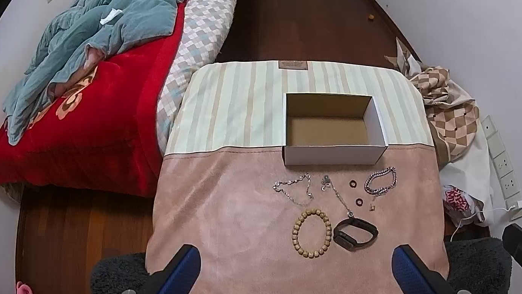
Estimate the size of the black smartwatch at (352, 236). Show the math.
Actual span ≈ 5.8 cm
Opposite edges: (346, 249), (362, 219)
Apparent span = √((362 - 346)² + (249 - 219)²) = 34 px
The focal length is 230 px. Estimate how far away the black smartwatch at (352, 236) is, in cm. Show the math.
Distance from the camera = focal length × actual span / apparent span = 230 × 5.8 / 34 = 39.2 cm
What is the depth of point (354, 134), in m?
0.469
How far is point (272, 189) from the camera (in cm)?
41.9
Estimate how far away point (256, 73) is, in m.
0.538
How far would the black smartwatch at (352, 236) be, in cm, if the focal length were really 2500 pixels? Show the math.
Distance from the camera = focal length × actual span / apparent span = 2500 × 5.8 / 34 = 426.5 cm
